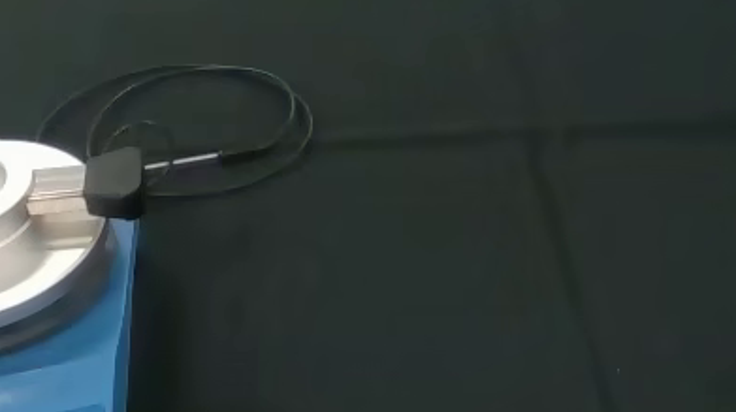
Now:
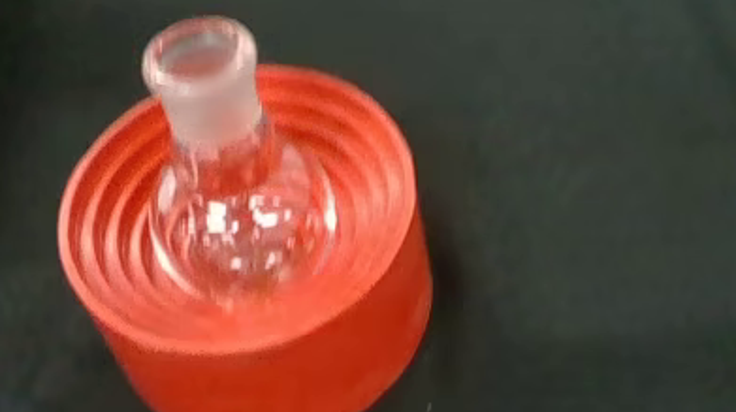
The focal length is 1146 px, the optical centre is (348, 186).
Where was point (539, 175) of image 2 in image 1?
out of view
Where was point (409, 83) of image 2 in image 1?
out of view
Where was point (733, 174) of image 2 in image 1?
out of view
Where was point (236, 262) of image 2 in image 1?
out of view
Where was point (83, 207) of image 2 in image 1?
out of view
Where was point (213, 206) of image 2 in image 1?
out of view
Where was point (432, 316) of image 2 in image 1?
out of view
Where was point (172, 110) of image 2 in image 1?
out of view
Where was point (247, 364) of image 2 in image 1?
out of view
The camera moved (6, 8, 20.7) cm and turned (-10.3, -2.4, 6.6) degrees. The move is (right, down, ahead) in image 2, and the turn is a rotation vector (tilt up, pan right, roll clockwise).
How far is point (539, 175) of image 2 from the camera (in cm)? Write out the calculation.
In image 1: out of view, so can't triangulate
Depth ≈ 34.7 cm
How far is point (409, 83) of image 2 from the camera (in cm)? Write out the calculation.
In image 1: out of view, so can't triangulate
Depth ≈ 37.9 cm
